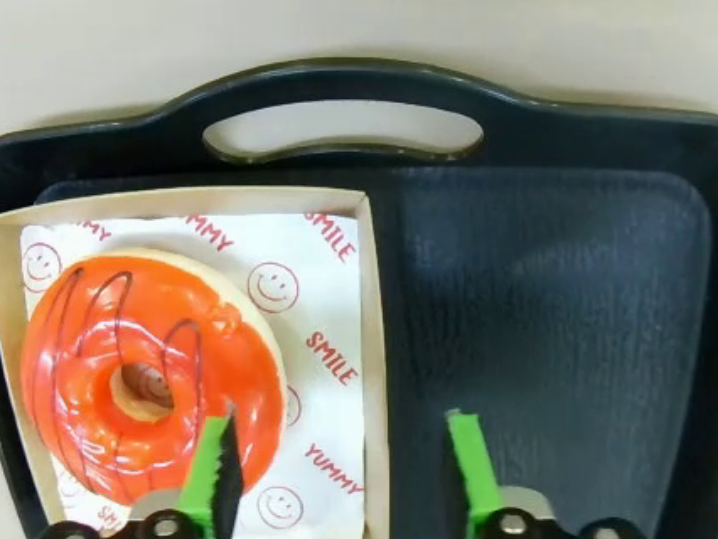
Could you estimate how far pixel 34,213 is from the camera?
About 182 millimetres.
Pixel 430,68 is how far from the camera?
About 153 millimetres.
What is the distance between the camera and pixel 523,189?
About 188 millimetres.
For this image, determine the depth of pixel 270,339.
About 183 millimetres.
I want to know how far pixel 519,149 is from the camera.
About 178 millimetres.
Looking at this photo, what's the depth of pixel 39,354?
About 180 millimetres.
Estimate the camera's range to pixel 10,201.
About 199 millimetres.
